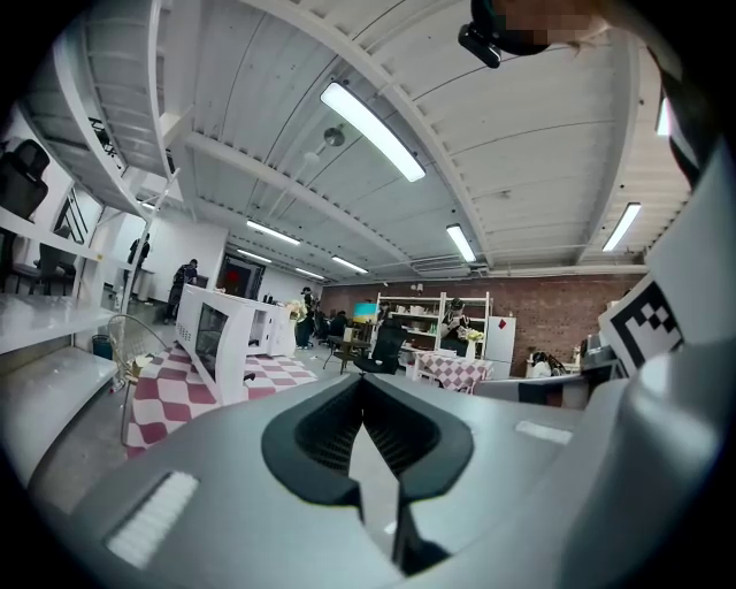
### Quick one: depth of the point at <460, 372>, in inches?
57.3 inches.

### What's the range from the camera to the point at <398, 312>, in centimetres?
451.7 centimetres.

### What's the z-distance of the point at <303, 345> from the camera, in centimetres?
414.1 centimetres.

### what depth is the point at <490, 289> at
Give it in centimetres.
354.0 centimetres.

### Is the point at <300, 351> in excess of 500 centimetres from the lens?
Nope.

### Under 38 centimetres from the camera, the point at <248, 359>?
Nope.

